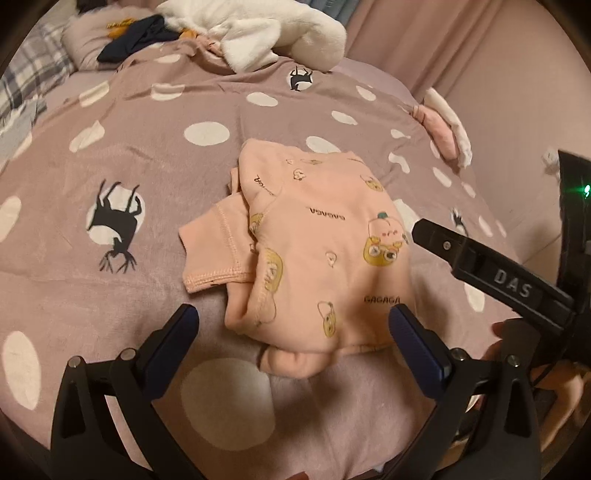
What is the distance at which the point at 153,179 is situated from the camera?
0.191m

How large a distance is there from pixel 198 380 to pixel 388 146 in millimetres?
539

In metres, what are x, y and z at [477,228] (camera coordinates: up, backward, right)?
(0.032, -0.430, 0.451)

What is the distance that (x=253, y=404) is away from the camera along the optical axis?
0.117 m

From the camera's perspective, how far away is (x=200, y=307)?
14.5cm

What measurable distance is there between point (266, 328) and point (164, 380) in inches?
2.63

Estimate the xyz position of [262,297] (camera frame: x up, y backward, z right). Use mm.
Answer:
(-32, -123, -19)

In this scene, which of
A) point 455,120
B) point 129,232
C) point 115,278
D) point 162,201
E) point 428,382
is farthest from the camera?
point 455,120

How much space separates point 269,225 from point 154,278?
0.316ft

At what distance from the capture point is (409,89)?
3.772 ft

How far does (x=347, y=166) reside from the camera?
0.746 ft

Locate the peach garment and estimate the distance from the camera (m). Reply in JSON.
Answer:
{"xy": [314, 251], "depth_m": 0.159}

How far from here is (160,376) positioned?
0.204 feet

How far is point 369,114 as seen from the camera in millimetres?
528

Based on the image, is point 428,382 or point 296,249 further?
point 296,249

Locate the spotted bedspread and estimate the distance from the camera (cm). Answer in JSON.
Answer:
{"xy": [155, 155], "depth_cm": 21.0}

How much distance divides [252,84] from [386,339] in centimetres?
49.9

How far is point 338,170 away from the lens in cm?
21.6

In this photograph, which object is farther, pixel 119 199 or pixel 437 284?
pixel 437 284
